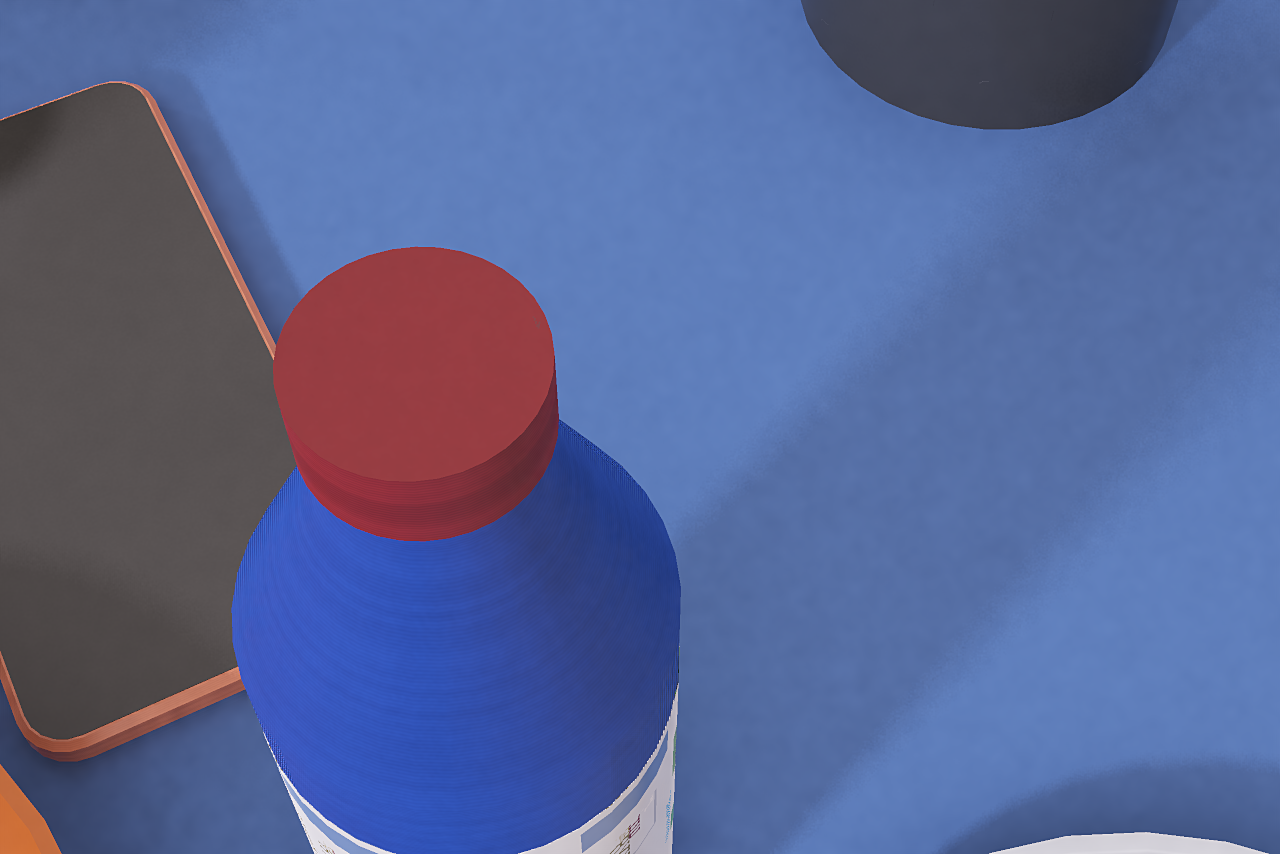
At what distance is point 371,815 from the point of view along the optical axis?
0.814 feet

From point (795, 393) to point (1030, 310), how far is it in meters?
0.058

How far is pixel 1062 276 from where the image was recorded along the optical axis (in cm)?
44.5

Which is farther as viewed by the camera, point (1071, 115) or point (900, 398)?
point (1071, 115)

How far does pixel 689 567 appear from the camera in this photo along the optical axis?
406 mm

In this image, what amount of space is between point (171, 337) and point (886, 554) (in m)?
0.161

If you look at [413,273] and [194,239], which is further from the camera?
[194,239]

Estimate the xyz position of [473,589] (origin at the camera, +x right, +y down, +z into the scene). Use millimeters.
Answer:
(-19, 18, 223)

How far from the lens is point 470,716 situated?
0.233m

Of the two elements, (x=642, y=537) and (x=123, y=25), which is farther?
(x=123, y=25)

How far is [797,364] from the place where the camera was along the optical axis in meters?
0.432

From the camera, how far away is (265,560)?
243 mm

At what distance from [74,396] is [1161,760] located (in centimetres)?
23.7

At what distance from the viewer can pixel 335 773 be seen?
0.796 feet

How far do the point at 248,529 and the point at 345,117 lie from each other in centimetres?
11.7

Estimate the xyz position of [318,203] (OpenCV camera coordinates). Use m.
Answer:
(-0.075, -0.052, 0.456)

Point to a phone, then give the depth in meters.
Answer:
(122, 427), 0.414 meters

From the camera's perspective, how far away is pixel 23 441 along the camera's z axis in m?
0.412
